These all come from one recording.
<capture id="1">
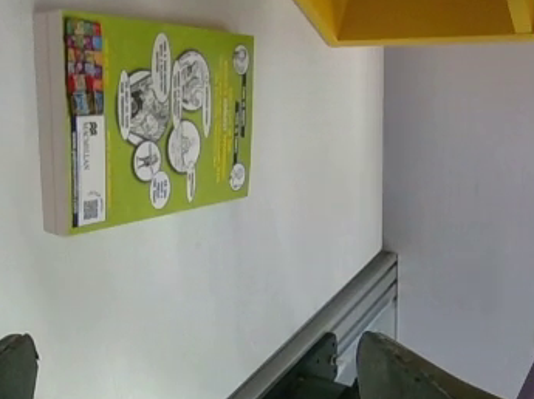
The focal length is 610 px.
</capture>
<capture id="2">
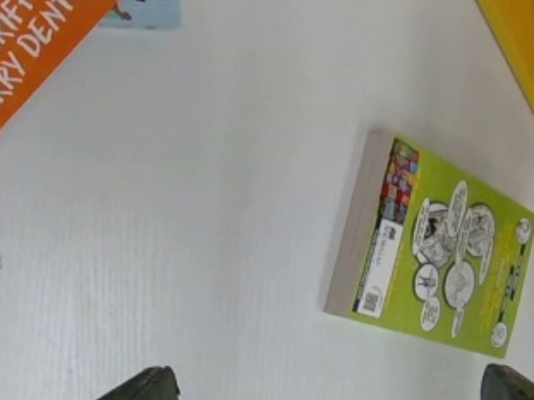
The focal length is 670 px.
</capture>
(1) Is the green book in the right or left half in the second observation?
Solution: Right
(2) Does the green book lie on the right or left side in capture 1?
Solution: Left
